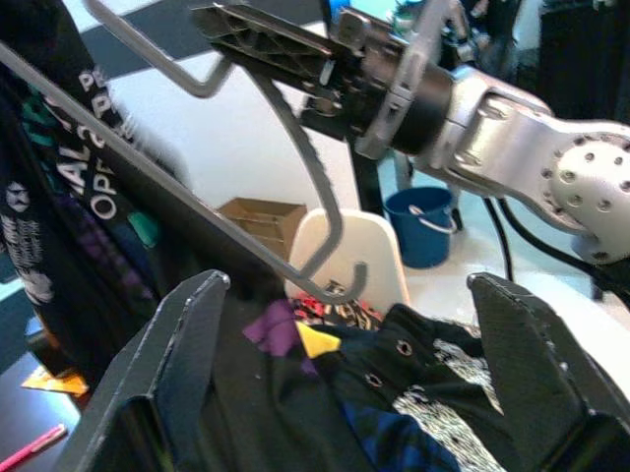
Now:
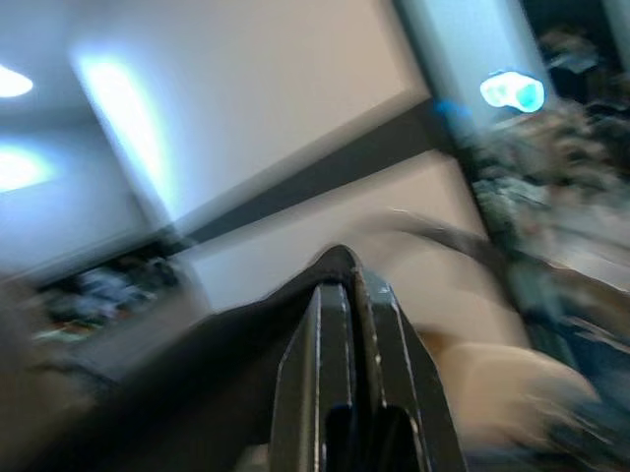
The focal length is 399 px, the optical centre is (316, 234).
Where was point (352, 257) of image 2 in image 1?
moved
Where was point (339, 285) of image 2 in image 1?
on the gripper
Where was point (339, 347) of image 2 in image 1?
on the gripper
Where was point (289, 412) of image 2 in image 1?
on the gripper
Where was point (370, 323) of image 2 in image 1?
on the gripper
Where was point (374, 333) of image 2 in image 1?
on the gripper
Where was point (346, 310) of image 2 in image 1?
on the gripper
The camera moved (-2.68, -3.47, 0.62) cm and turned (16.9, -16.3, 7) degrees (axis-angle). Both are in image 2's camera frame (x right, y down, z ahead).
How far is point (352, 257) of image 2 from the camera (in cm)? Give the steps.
In image 1: it moved, so can't triangulate
Estimated depth ≈ 11.1 cm
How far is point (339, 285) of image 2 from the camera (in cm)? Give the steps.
In image 1: it moves with the camera, so can't triangulate
Estimated depth ≈ 9.5 cm
